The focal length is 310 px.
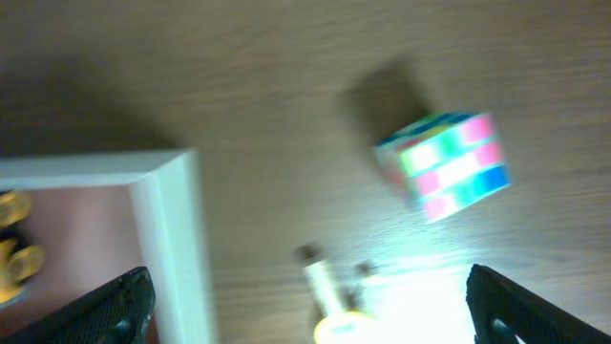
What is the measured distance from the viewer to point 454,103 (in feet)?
0.84

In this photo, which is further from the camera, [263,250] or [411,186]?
[263,250]

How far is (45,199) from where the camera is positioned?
234mm

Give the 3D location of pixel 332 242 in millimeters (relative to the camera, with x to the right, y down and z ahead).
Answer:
(26, 62, 268)

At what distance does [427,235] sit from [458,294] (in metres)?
0.07

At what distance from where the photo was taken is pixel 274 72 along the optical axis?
0.772 feet

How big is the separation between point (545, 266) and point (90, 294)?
36.8cm

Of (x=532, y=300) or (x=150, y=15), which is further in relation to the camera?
(x=150, y=15)

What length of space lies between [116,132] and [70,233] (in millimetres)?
90

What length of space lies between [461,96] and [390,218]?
11.7cm

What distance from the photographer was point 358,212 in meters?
0.27

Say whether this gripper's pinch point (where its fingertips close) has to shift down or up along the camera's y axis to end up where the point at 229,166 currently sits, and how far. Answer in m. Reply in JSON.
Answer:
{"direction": "up", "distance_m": 0.038}

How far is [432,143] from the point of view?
0.656ft

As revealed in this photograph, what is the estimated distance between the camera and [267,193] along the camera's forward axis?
0.832ft

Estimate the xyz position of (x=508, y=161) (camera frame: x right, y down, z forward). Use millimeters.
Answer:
(181, -9, 271)

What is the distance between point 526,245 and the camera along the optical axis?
0.29 meters

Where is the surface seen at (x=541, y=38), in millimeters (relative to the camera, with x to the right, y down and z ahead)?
(196, -108, 252)

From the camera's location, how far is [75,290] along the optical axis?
0.827ft

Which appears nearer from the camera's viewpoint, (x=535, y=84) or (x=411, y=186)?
(x=411, y=186)

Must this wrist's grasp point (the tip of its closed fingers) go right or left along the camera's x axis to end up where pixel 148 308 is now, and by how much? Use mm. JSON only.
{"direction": "left", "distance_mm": 48}

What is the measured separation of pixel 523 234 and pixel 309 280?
0.671 ft

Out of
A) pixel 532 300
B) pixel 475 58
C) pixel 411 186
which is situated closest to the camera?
pixel 532 300

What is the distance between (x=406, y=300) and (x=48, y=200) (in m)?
0.31

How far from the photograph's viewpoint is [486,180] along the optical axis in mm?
208

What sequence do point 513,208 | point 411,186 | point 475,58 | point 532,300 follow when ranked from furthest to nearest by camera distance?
point 513,208 → point 475,58 → point 411,186 → point 532,300

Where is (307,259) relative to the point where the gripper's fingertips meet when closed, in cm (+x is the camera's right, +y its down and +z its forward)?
(0.5, 4.2, 17.4)

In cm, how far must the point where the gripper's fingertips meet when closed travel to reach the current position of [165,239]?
9.8
